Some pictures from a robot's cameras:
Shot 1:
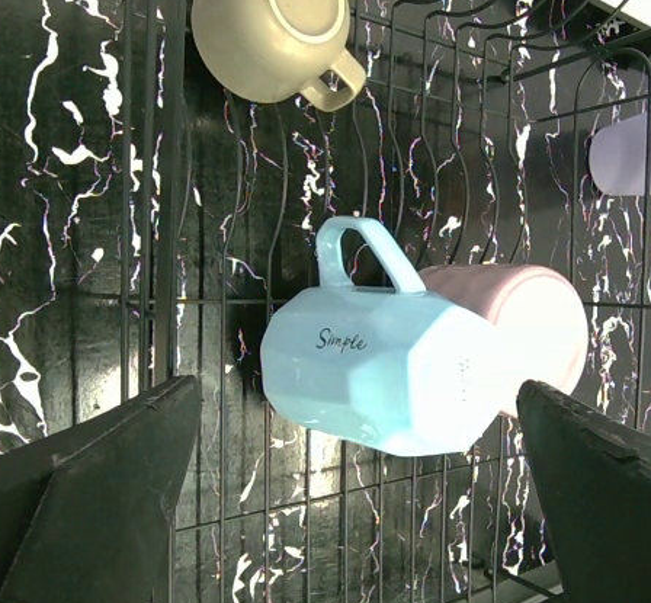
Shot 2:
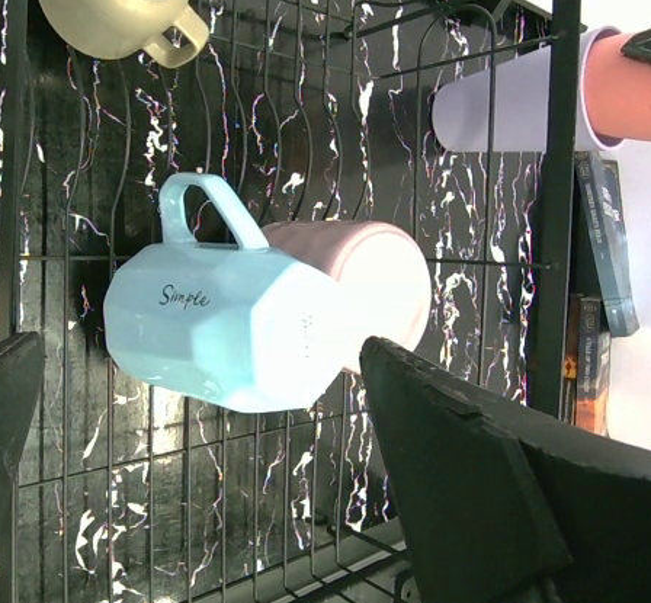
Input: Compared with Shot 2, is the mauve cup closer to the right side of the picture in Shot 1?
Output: Yes
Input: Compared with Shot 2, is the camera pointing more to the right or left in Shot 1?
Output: Left
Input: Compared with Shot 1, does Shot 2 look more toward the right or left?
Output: Right
